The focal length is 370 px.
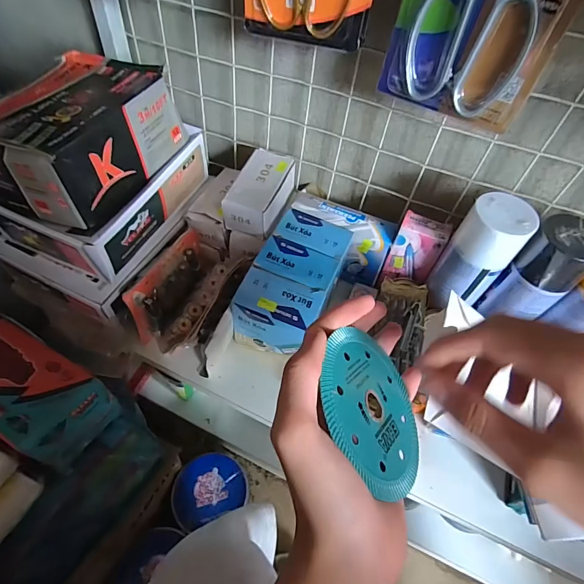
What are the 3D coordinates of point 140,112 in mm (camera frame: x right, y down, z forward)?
(-164, -193, 393)

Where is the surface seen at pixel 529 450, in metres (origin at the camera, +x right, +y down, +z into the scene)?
(0.106, 0.071, 0.168)

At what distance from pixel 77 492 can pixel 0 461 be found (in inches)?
3.73

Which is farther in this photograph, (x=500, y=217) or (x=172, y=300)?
(x=172, y=300)

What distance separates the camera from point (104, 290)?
1.387ft

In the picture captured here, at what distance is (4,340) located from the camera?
0.444 meters

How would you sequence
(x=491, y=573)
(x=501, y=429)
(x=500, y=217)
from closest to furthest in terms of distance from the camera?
1. (x=501, y=429)
2. (x=500, y=217)
3. (x=491, y=573)

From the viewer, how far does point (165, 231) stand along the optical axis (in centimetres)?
48.0

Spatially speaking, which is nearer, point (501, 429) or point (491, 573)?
point (501, 429)

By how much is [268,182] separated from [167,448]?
1.295ft

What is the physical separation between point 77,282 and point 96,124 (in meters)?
0.179

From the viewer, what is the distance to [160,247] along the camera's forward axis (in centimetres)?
47.8

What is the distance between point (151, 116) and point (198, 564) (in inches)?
16.73

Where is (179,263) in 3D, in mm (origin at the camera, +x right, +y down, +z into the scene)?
(-145, -37, 474)

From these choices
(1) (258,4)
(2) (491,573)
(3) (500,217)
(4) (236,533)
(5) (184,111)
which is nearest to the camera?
(4) (236,533)

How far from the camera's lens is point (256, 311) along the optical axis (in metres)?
0.402

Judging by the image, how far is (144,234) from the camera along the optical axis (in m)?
0.440

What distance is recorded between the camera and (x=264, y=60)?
468 mm

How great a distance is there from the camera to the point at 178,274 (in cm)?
47.0

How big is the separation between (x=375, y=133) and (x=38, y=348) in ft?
1.620

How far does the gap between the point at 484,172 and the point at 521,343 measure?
0.344m

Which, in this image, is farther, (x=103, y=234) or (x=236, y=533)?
(x=103, y=234)

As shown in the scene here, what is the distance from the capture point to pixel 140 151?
1.345 feet
